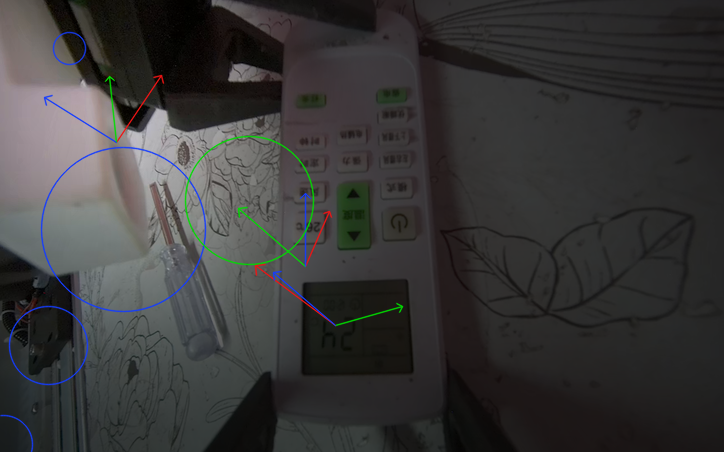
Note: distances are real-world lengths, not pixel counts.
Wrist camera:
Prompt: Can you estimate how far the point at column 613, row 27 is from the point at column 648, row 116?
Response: Roughly 31 mm

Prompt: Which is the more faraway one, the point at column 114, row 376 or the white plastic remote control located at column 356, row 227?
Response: The point at column 114, row 376

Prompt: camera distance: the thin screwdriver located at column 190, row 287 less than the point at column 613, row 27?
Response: No

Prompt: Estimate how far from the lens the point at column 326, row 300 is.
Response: Roughly 92 mm

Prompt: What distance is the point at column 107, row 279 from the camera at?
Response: Roughly 245 mm

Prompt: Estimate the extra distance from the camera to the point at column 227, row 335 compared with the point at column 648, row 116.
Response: Roughly 71 mm

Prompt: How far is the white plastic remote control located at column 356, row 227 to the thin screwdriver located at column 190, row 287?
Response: Roughly 133 mm

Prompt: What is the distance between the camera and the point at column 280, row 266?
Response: Roughly 96 mm

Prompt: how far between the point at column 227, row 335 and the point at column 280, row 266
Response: Roughly 90 mm

